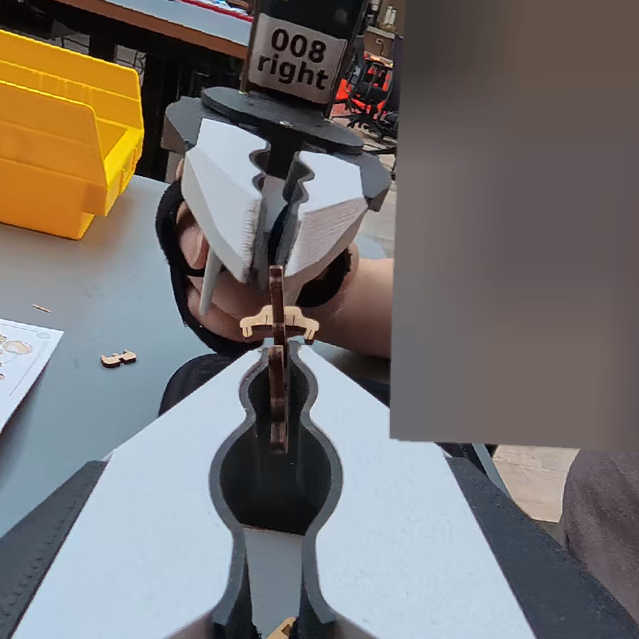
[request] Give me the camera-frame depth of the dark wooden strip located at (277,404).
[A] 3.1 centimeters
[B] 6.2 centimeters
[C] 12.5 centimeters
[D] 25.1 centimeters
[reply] C
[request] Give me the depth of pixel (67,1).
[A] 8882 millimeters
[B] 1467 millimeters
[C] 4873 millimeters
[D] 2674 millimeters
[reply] B
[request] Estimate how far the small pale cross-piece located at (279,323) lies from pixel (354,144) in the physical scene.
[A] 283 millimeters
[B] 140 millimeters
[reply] B
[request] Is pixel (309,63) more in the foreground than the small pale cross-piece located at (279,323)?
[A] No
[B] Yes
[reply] A
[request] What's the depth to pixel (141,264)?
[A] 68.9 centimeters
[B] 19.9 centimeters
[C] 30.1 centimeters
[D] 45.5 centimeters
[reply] D
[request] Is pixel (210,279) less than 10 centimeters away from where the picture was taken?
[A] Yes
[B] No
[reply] B
